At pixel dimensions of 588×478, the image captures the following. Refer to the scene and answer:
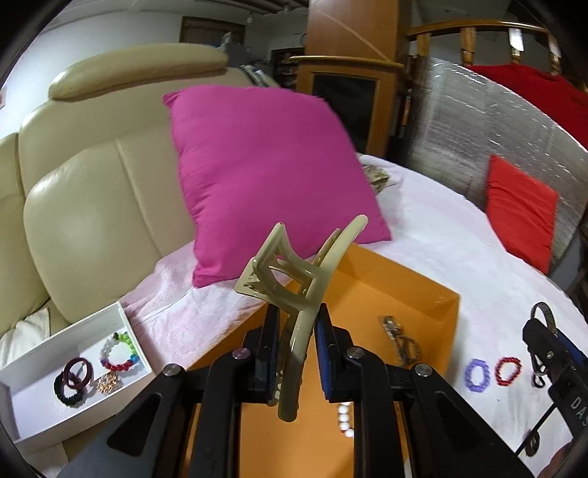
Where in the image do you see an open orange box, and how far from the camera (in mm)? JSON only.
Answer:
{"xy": [394, 290], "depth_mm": 304}

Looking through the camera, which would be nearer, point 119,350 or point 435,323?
point 119,350

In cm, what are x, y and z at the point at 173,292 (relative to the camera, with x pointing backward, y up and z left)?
(-29.6, -5.8, 17.7)

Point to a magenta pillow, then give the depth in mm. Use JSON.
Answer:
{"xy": [264, 172], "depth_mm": 297}

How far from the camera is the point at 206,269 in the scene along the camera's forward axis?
316mm

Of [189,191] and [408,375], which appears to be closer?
[408,375]

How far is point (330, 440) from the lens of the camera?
6.35 inches

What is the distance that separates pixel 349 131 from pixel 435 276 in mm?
678

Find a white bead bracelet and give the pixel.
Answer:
(344, 423)

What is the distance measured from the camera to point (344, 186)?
0.37 meters

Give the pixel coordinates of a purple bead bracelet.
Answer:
(477, 374)

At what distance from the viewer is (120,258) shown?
276mm

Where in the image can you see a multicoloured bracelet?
(119, 353)

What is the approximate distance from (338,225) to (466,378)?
308mm

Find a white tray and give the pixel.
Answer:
(33, 371)

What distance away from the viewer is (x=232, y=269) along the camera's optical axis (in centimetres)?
30.9

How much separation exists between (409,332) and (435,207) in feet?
1.27

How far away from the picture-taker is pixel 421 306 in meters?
0.28

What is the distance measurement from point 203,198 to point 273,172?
0.10 metres

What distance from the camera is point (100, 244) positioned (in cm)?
25.5

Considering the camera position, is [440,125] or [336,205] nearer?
[336,205]

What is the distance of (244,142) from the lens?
0.29m

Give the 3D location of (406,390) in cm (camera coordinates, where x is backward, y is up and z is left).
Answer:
(-6.0, -4.8, -3.9)
